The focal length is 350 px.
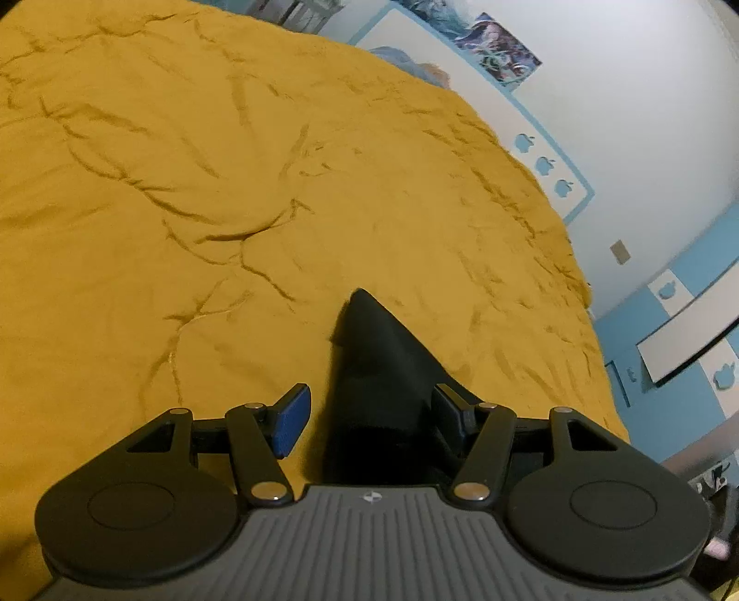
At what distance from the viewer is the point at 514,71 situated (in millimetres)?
1482

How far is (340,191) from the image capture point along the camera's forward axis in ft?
1.285

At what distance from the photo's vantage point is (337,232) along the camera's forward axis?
0.332 metres

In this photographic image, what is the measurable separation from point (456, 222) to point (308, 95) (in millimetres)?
365

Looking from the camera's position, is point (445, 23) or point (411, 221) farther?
point (445, 23)

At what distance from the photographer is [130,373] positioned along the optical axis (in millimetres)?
128

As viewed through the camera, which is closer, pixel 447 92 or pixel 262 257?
pixel 262 257

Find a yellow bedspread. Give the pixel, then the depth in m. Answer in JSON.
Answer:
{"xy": [194, 195], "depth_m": 0.221}

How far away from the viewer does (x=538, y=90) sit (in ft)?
4.937

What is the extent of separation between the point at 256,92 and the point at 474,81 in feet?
5.500

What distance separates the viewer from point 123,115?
8.20 inches

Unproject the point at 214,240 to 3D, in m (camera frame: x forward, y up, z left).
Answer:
(0.212, 0.045, 0.102)

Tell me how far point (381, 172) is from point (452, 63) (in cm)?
157.1

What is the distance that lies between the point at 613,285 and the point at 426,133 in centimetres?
184.8

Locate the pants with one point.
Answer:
[373,370]

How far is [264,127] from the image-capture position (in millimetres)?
354

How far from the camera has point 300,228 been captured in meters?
0.293

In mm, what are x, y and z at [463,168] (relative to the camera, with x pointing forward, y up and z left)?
(1122, 493, -343)

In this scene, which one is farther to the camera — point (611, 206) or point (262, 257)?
point (611, 206)
